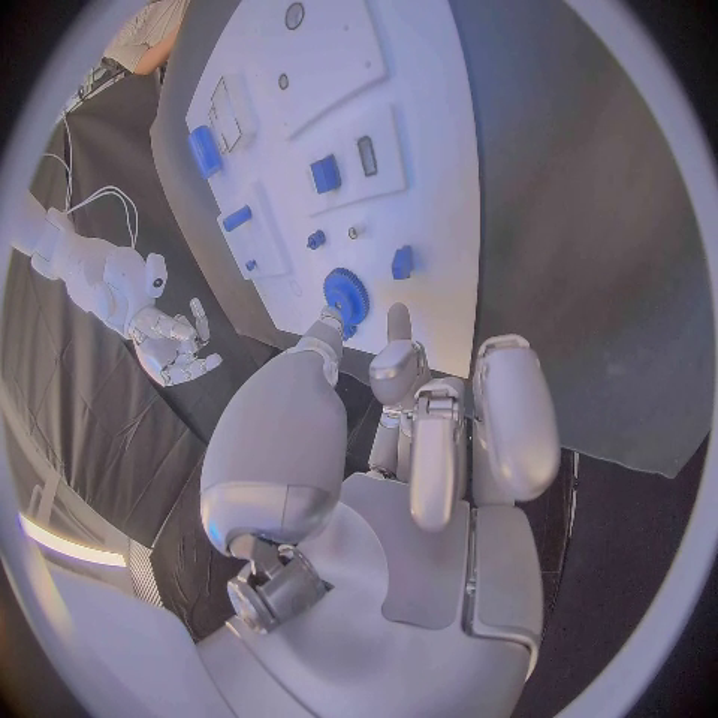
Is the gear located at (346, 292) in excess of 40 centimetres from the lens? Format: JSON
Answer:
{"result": false}
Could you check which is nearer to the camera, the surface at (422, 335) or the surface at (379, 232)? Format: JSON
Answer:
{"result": "surface at (379, 232)"}
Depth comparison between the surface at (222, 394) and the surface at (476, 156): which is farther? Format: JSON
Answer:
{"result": "surface at (222, 394)"}
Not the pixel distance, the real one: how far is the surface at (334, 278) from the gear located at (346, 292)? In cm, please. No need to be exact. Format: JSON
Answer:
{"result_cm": 2}
